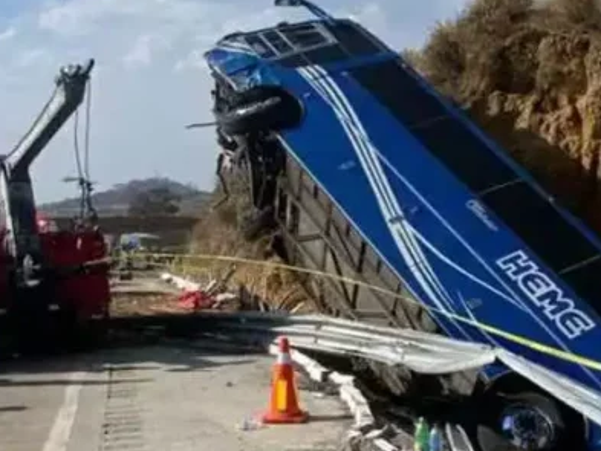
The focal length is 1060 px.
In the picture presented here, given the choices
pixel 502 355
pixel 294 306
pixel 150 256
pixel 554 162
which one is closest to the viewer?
pixel 502 355

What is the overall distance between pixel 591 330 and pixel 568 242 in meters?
1.17

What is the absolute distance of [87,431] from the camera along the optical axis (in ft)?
30.2

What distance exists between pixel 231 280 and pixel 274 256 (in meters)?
5.65

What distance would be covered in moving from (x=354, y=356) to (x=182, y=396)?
6.74 feet

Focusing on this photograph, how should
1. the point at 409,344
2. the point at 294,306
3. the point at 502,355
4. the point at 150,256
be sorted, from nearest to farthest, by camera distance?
1. the point at 502,355
2. the point at 409,344
3. the point at 294,306
4. the point at 150,256

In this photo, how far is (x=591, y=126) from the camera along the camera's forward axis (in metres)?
13.1

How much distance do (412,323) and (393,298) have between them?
13.6 inches

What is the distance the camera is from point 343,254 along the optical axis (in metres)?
11.7

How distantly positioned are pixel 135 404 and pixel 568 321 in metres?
4.25

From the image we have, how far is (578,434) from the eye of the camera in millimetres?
8967

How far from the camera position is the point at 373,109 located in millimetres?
11296

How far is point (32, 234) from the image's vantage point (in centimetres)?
1420

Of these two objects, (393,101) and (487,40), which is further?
(487,40)

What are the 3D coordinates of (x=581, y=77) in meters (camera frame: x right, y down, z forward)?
(3.62, -1.91, 13.42)

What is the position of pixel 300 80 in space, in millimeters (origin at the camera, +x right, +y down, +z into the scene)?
(6, -1631, 11890)

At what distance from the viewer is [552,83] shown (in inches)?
538

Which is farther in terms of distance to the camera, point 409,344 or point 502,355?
point 409,344

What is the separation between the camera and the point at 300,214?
12.3 m

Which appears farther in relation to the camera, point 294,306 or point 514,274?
point 294,306

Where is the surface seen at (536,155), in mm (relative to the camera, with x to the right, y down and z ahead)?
(3047, -909, 13544)

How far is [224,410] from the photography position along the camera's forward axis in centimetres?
989

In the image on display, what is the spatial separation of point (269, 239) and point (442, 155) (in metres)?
3.19
